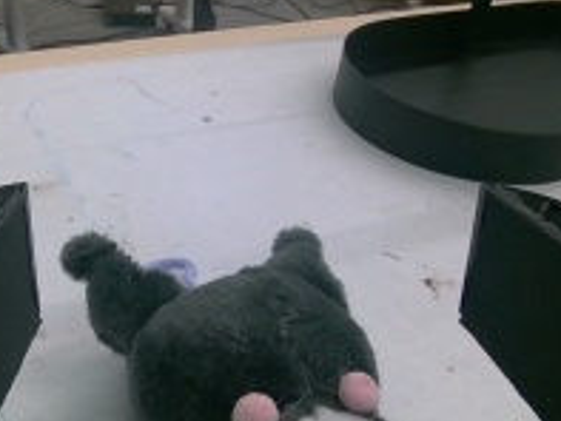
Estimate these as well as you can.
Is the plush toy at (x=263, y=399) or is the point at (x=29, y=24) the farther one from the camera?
the point at (x=29, y=24)

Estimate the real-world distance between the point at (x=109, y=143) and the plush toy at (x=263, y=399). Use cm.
20.6 cm

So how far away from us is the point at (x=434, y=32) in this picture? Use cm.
44.8 cm

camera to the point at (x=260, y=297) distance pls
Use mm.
164 mm

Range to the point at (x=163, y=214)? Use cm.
27.0 cm

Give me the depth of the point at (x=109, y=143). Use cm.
31.1 cm

